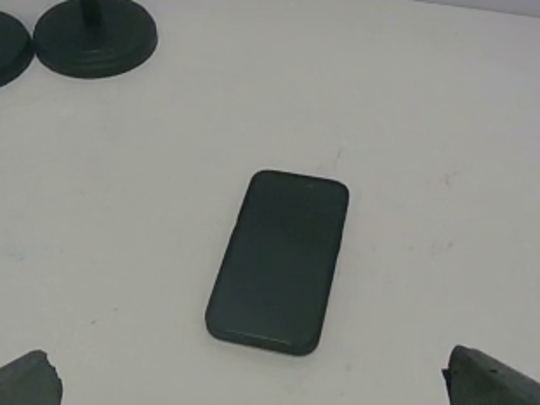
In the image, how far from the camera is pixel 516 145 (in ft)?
1.874

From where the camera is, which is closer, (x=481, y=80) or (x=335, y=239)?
(x=335, y=239)

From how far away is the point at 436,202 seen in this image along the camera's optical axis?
1.711ft

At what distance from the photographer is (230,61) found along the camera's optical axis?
633mm

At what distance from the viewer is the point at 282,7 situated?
69.7 cm

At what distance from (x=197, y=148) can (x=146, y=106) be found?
68 millimetres

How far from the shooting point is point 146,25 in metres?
0.642

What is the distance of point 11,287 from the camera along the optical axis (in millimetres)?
451

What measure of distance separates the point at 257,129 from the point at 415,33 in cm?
20.9

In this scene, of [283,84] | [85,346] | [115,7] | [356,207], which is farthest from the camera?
[115,7]

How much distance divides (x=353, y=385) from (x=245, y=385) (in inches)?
2.62

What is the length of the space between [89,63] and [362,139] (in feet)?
0.808

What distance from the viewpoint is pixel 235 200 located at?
0.514 m

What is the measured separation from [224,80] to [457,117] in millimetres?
204

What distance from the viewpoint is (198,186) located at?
0.523 meters

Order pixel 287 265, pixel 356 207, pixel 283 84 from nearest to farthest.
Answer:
pixel 287 265
pixel 356 207
pixel 283 84

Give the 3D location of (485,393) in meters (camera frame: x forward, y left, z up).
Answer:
(0.124, -0.040, -0.036)

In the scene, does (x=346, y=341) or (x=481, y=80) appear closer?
(x=346, y=341)

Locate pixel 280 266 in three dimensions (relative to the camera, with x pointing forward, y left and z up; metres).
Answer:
(0.460, -0.007, -0.044)

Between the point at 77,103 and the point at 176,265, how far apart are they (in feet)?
0.652

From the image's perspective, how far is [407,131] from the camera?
57.8 centimetres

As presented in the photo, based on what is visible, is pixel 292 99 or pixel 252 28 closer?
pixel 292 99

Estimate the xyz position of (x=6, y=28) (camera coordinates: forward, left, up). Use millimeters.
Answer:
(629, 239, 156)
